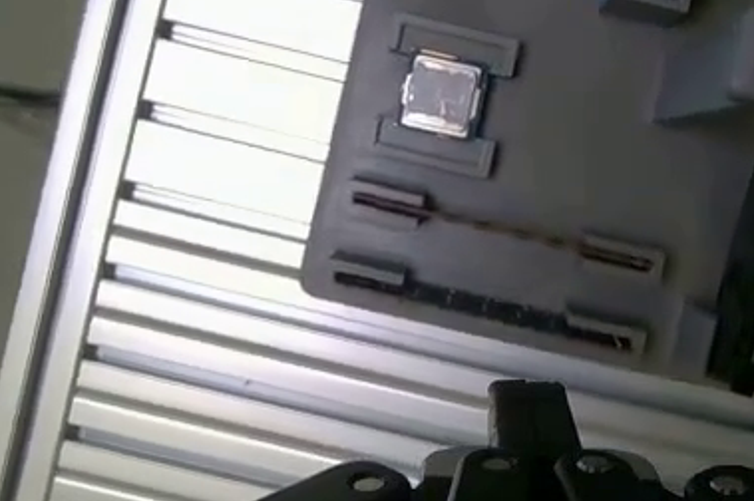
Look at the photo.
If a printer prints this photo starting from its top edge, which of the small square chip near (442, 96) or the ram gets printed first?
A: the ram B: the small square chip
B
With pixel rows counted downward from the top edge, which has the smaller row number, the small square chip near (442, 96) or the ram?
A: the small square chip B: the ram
A
